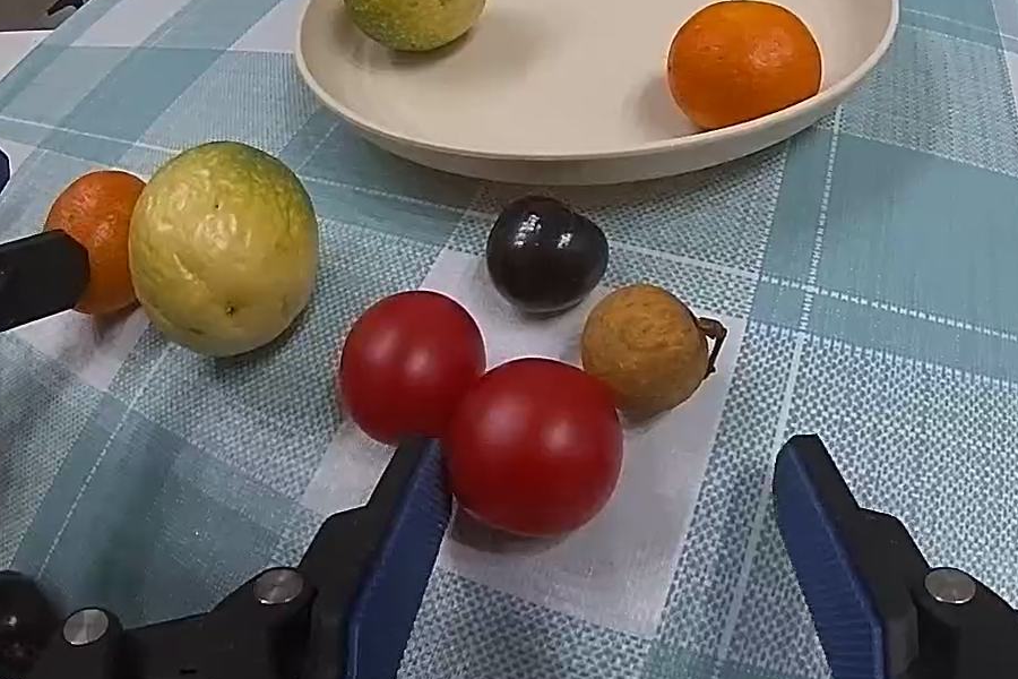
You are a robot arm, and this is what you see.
What's the actual width across the tomato near 532,440?
[A] 2.9 cm
[B] 1.4 cm
[C] 6.2 cm
[D] 13.4 cm
[A] 2.9 cm
Between the small yellow-brown fruit near 645,344 and the tomato near 532,440, what's the distance, in centimetres?
2.8 cm.
